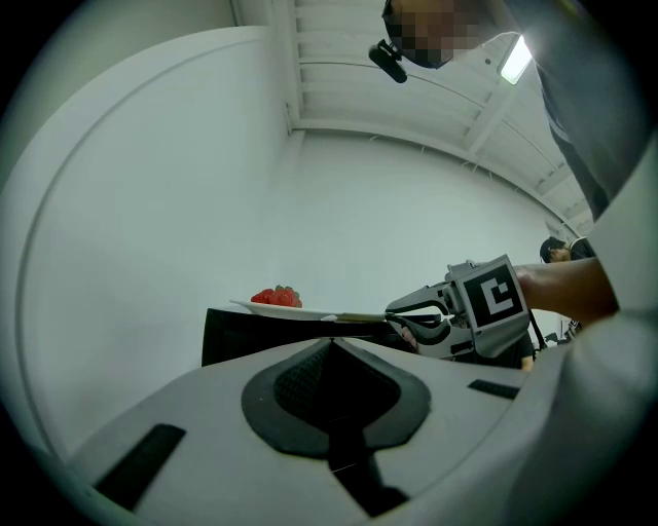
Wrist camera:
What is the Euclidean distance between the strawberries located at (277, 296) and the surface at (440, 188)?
About 65.8 inches
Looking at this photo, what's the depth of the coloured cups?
I don't see any coloured cups in this image.
